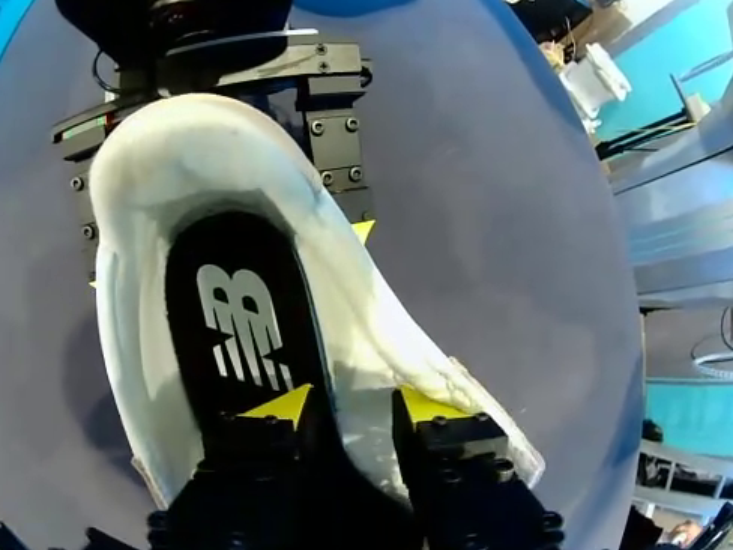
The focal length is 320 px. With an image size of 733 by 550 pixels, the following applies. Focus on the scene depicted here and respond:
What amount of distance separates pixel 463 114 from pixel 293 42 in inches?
6.71

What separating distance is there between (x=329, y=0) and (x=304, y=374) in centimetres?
28.9

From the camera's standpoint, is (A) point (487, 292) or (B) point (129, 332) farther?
(A) point (487, 292)

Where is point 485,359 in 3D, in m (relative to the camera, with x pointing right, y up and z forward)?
(0.079, -0.056, 0.194)

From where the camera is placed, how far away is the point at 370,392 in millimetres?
105

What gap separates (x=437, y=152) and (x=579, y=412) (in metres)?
0.255

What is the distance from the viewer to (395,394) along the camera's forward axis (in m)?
0.103

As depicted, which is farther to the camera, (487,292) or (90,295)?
(487,292)

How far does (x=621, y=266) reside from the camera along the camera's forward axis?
0.268 metres

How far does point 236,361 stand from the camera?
107mm

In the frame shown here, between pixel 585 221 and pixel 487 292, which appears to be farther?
pixel 585 221

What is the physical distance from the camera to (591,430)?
0.227 m

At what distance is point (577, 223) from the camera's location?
0.246m

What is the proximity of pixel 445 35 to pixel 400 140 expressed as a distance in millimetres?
153

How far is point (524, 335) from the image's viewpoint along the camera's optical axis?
0.207m

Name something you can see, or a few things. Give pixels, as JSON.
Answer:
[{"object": "black insole", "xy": [233, 320]}]

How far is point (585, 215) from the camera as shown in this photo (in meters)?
0.253

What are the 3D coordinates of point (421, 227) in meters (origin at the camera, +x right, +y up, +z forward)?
(0.034, 0.029, 0.191)
